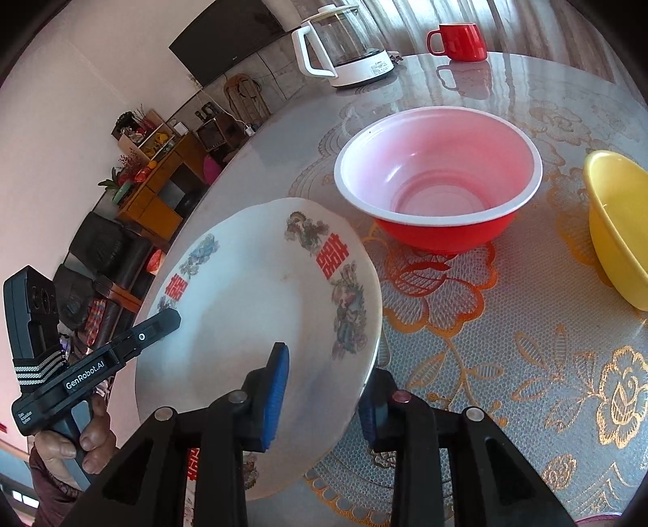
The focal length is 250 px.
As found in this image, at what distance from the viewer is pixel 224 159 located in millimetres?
1843

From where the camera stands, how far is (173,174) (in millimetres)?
2375

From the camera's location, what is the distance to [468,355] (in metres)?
0.105

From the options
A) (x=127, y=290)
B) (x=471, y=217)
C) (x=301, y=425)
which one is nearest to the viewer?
(x=471, y=217)

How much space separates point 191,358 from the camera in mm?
173

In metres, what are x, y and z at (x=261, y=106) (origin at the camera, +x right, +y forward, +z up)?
(-0.482, 1.684, 1.494)

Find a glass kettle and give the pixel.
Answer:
[344,44]

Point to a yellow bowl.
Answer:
(619, 227)

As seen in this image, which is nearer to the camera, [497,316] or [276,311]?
[497,316]

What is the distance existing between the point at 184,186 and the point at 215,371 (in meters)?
3.124

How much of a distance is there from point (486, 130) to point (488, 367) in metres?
0.144

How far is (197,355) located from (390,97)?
401 mm

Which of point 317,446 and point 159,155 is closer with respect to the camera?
point 317,446

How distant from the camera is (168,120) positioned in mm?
2026

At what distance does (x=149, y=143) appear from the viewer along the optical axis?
2.074m

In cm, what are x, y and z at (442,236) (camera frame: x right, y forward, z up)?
(5.1, 9.3, 1.9)

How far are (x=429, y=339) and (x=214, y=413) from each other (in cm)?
10.6

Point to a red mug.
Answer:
(459, 41)

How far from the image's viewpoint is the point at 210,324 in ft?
0.617

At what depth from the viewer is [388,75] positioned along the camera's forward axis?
34.0 cm

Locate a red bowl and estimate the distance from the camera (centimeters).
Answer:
(442, 195), 15.2 centimeters
